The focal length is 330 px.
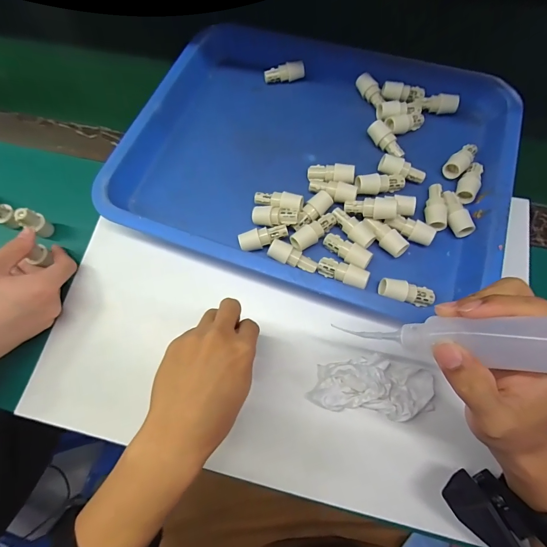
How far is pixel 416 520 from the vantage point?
29.3cm

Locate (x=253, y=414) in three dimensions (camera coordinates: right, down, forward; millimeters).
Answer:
(-20, 143, 330)

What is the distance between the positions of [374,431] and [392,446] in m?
0.020

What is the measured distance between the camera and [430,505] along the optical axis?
0.296 meters

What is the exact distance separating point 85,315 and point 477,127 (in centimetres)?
52.4

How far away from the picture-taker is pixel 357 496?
302 millimetres

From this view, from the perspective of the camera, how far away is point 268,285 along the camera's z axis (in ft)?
1.192

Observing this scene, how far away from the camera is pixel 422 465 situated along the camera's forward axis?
0.307 m

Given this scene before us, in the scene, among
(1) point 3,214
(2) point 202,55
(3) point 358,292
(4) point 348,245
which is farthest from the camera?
(2) point 202,55

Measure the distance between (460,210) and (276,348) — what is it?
0.823ft

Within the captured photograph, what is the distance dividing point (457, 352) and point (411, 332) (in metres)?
0.037

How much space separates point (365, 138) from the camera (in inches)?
16.30

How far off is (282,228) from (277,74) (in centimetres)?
24.4

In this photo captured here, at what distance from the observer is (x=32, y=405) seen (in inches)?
13.30

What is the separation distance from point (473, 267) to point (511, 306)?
162 millimetres

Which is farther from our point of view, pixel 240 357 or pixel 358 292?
pixel 358 292

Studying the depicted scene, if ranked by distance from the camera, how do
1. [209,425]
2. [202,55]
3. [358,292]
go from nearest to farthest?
[209,425]
[358,292]
[202,55]

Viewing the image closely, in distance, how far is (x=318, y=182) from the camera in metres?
0.374

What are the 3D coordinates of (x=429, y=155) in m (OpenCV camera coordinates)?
(0.193, -0.146, 0.406)

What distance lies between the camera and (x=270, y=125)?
0.451m

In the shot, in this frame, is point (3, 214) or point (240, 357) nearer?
point (240, 357)

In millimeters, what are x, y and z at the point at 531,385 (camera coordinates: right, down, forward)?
(151, 66, 191)

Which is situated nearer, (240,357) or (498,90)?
(240,357)
